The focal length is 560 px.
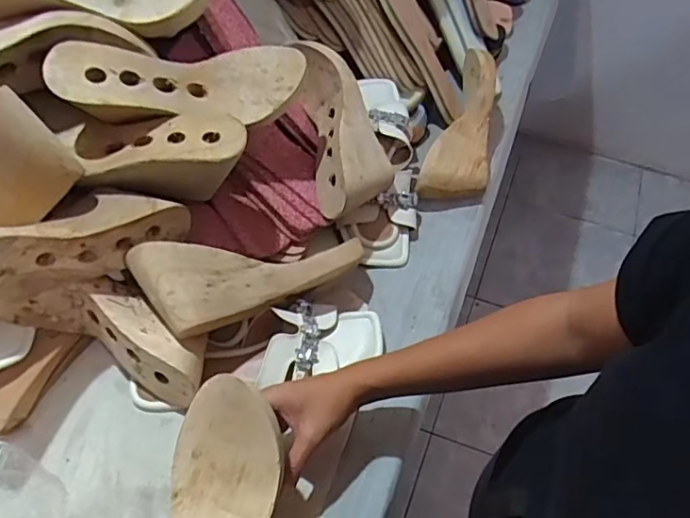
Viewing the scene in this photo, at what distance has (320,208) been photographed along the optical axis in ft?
2.083

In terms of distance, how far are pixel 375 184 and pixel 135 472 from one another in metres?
0.370

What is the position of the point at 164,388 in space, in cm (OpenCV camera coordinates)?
(-16.8, 12.1, 54.1)

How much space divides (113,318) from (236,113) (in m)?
0.228

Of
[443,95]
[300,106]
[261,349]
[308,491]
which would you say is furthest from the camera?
[443,95]

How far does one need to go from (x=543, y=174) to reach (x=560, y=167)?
0.070 meters

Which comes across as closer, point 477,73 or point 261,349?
point 261,349

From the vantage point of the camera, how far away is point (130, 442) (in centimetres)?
54.2

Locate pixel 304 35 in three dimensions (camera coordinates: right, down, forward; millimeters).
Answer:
(-48, -276, 714)

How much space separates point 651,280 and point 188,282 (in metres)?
0.386

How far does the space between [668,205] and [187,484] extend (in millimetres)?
1733

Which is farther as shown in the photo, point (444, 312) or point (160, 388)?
point (444, 312)

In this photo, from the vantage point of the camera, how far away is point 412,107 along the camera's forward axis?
0.766 metres

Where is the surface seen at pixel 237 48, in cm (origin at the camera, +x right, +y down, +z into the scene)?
(-11.3, -22.3, 61.9)

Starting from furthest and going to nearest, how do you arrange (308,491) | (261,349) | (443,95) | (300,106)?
1. (443,95)
2. (300,106)
3. (261,349)
4. (308,491)

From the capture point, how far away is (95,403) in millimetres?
568

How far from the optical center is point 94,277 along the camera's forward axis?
546 mm

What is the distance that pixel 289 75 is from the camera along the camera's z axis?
578 mm

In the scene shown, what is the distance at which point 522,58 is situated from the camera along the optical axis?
891mm

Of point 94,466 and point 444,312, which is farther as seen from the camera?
point 444,312

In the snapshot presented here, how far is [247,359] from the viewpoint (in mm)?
587

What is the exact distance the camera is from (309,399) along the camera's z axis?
469mm

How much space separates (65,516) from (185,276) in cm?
22.7
